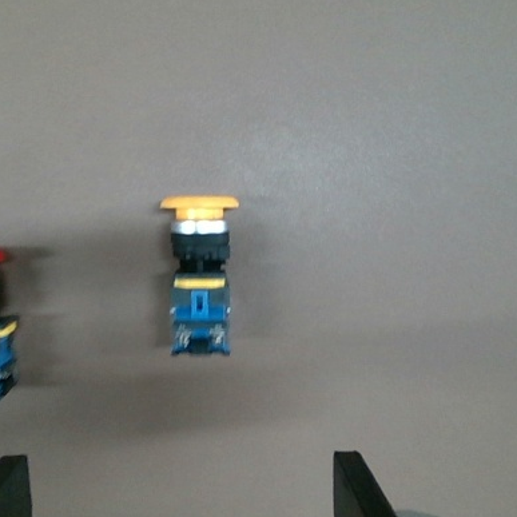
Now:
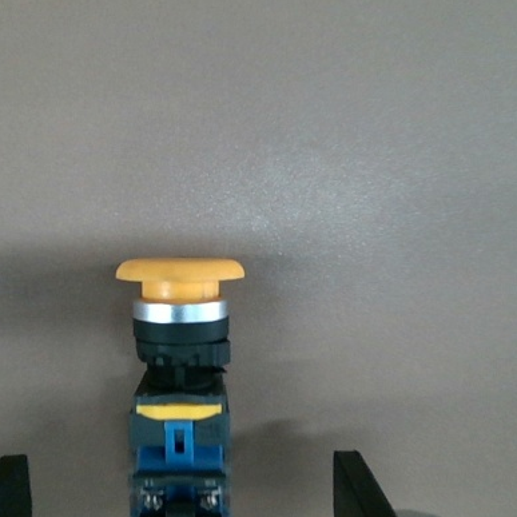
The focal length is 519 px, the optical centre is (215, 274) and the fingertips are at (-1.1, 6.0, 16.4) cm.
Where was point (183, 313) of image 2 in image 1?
[201, 227]
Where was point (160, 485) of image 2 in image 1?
[188, 329]
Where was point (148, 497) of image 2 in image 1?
[181, 338]
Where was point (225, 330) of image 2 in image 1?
[227, 239]
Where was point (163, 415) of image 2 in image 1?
[190, 285]
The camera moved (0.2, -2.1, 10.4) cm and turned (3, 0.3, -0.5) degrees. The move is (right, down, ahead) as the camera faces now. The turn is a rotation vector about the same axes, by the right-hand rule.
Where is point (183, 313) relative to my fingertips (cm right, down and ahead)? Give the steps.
Same point in image 1: (201, 227)
Lens distortion: small
Without the rotation = (201, 227) rotated by (-3, -0.3, 0.5) degrees = (199, 254)
Parallax in y = 254 - 313 = -59 px
Pixels from centre = 254 - 274 = -20 px
Depth = (focal length × move down - pixels from centre × move ahead) / parallax = (519 × (-2.1) - (-20) × 10.4) / (-59) = (-1089.9 - (-208)) / (-59) = -881.9 / (-59) = 14.9 cm
Right of the camera = (x - centre x) × depth / focal length = (183 - 215) × 14.9 / 519 = -0.9 cm
Down from the camera = (y - centre y) × depth / focal length = (313 - 274) × 14.9 / 519 = 1.1 cm
Offset = (right, down, depth) - fingertips = (-0.9, 1.1, 14.9) - (-1.1, 6.0, 16.4) = (0.2, -4.9, -1.5) cm
If I closed now, would that point be between the fingertips? no
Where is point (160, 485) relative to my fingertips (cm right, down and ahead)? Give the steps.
Same point in image 1: (188, 329)
Lens distortion: small
Without the rotation = (188, 329) rotated by (-3, -0.3, 0.5) degrees = (184, 356)
Parallax in y = 356 - 485 = -129 px
Pixels from centre = 356 - 274 = 82 px
Depth = (focal length × move down - pixels from centre × move ahead) / parallax = (519 × (-2.1) - 82 × 10.4) / (-129) = (-1089.9 - 852.8) / (-129) = -1942.7 / (-129) = 15.1 cm
Right of the camera = (x - centre x) × depth / focal length = (160 - 215) × 15.1 / 519 = -1.6 cm
Down from the camera = (y - centre y) × depth / focal length = (485 - 274) × 15.1 / 519 = 6.1 cm
Offset = (right, down, depth) - fingertips = (-1.6, 6.1, 15.1) - (-1.1, 6.0, 16.4) = (-0.5, 0.1, -1.3) cm
If I closed now, would that point be between the fingertips? yes
